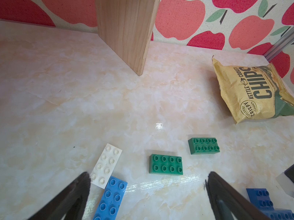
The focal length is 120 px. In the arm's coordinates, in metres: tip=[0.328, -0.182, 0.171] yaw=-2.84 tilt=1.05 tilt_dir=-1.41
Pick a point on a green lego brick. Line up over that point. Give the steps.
Green lego brick: pixel (166, 164)
Going straight down, the gripper lands at: (130, 185)
Gap right in the image ≈ 0.067 m
Gap up in the image ≈ 0.034 m
Image right, in the arm's axes = (cos(yaw), sin(yaw)) = (cos(-2.84), sin(-2.84)) = (-0.955, -0.297)
Image up, in the arm's axes = (-sin(yaw), cos(yaw)) = (0.297, -0.955)
Move = gap right × image right + gap up × image up = 0.067 × (-0.955, -0.297) + 0.034 × (0.297, -0.955) = (-0.054, -0.052) m
Goal = tip + move = (0.328, -0.182) + (-0.054, -0.052) = (0.274, -0.234) m
Length of the move = √((-0.054)² + (-0.052)²) = 0.075 m
Lined up already (within 0.02 m)? 0.075 ≥ 0.02, so no
